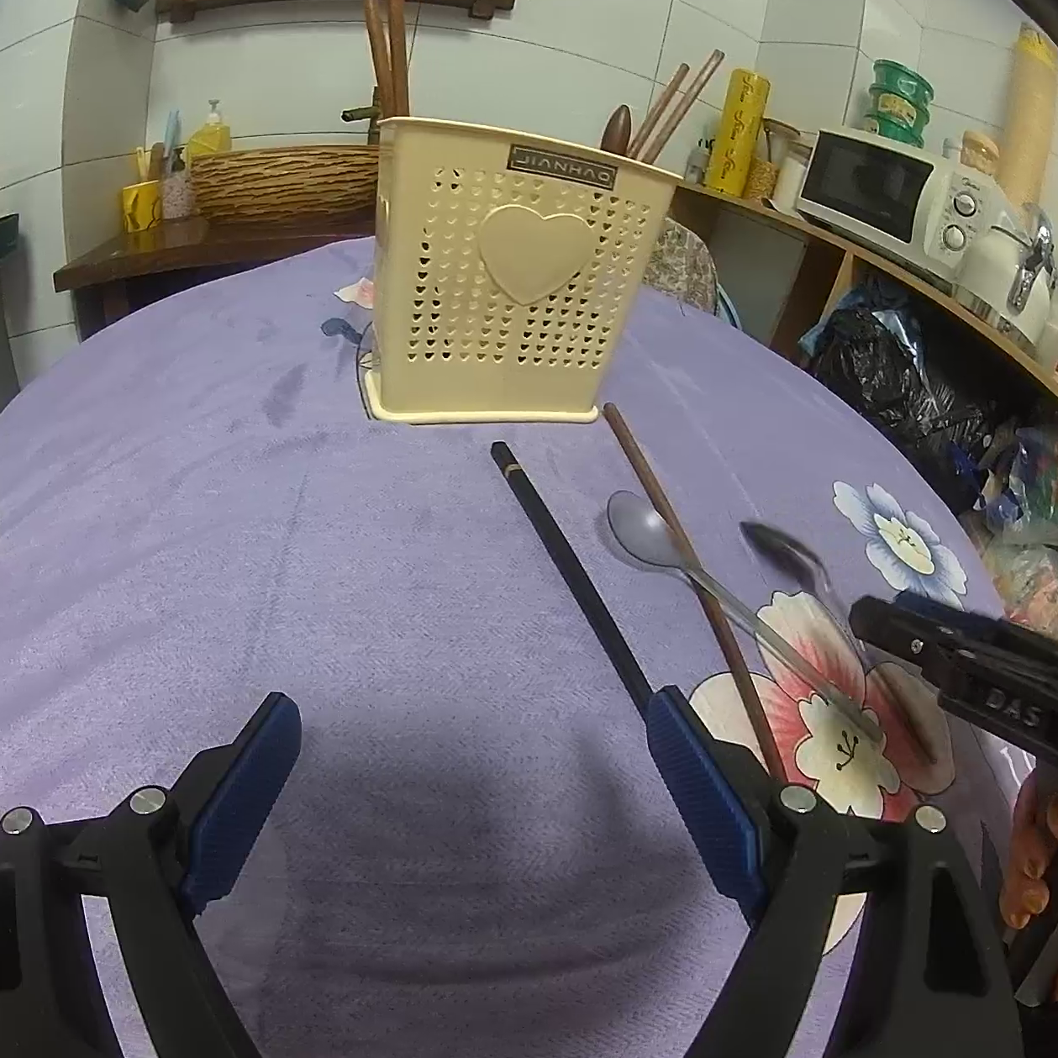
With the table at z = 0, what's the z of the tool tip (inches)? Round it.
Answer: 1 inch
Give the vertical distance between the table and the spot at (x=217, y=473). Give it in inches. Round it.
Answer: 0 inches
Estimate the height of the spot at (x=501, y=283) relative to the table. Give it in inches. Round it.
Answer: 3 inches
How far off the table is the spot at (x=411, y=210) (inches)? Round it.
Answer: 4 inches
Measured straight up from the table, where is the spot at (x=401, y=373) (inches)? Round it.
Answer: 1 inch
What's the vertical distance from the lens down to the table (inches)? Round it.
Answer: 6 inches
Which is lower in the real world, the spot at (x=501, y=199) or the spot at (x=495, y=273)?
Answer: the spot at (x=495, y=273)
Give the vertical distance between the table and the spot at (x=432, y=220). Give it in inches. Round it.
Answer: 4 inches
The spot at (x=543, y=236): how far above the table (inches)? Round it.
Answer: 4 inches
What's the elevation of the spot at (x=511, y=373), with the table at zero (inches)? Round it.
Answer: 1 inch
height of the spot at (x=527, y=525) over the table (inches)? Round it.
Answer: 0 inches
